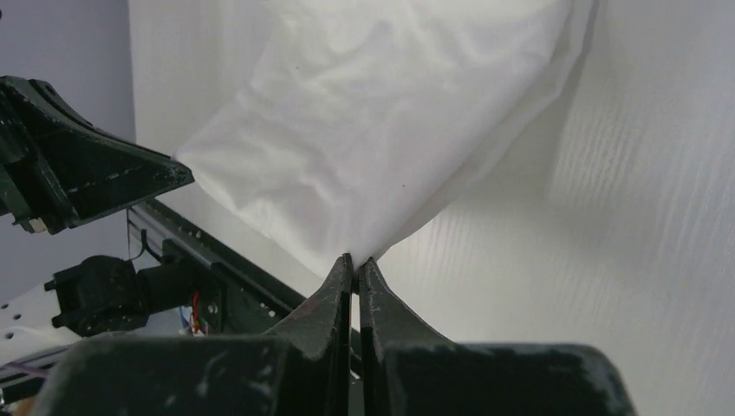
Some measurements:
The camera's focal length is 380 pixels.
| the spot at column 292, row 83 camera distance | 30.0 cm. |
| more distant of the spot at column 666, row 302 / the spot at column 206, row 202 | The spot at column 206, row 202. |
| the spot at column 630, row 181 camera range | 17.2 cm. |
